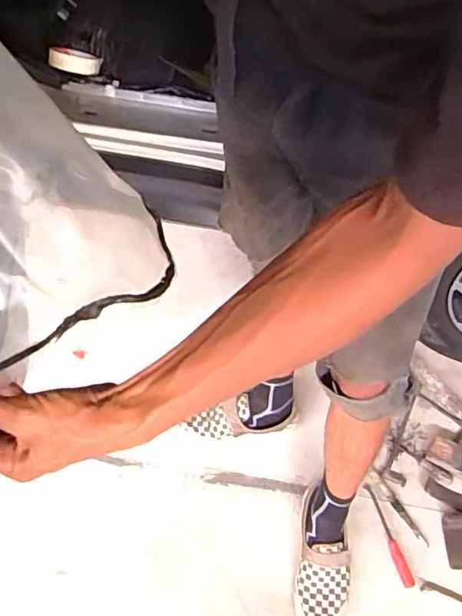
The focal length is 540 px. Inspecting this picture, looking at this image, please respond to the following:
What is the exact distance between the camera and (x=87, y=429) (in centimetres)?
37.9

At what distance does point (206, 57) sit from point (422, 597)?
3.521 ft

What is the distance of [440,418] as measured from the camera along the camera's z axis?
1.16m

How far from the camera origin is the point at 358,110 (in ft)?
1.67

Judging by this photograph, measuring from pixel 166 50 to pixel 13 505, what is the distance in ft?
2.94

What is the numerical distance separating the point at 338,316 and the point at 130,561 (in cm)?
85.7

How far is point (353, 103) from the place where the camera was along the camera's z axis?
512 millimetres

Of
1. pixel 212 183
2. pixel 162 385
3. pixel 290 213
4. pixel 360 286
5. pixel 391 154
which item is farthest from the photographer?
pixel 212 183

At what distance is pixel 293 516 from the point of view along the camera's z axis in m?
1.04

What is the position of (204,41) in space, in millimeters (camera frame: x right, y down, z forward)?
(-45, -468, 1015)

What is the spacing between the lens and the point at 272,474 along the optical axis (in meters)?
1.09

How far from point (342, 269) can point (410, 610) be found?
88.9cm

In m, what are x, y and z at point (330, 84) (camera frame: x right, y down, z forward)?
(0.093, -0.204, 0.521)

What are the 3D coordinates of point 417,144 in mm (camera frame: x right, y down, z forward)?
(90, -77, 267)

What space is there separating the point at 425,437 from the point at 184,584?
0.59m

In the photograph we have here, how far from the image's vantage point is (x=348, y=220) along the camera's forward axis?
1.147 ft

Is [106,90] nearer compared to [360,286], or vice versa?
[360,286]

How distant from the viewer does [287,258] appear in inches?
14.54

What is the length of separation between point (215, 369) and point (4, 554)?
0.84m

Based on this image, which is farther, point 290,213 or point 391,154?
point 290,213

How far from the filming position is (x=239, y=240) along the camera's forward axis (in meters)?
0.83

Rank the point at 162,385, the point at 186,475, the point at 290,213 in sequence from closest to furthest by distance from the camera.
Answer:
the point at 162,385 < the point at 290,213 < the point at 186,475

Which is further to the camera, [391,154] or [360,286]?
[391,154]
